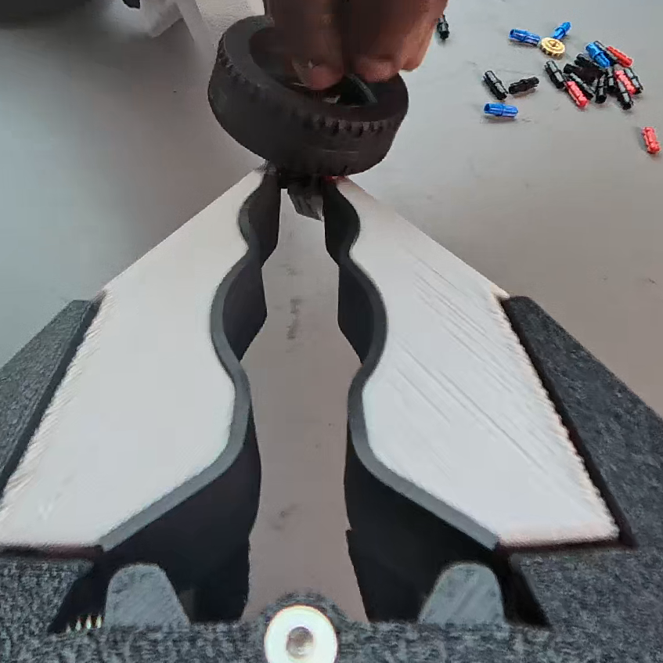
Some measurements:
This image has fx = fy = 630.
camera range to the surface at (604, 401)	0.08 metres
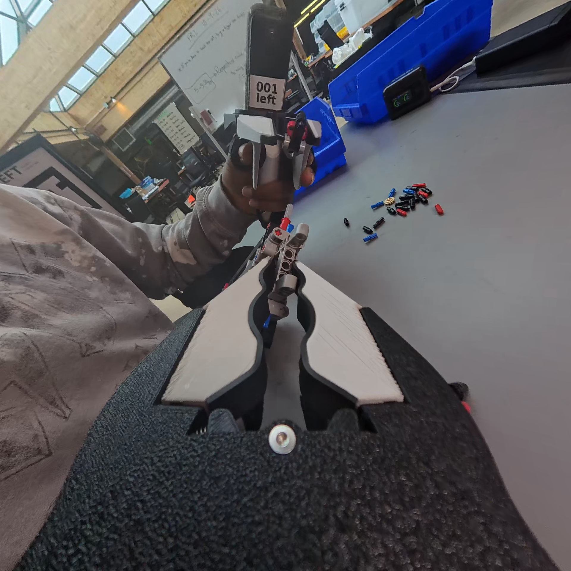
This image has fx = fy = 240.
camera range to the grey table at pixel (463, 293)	0.18 metres
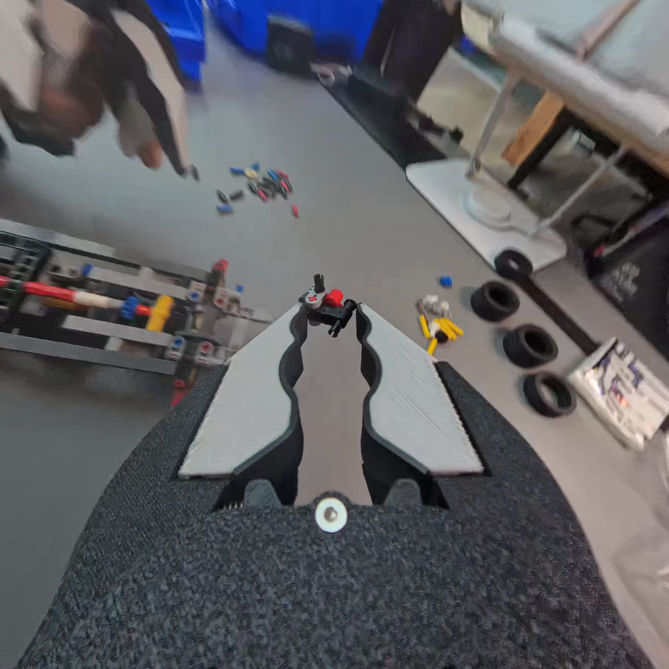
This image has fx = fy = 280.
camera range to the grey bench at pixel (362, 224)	0.33 metres
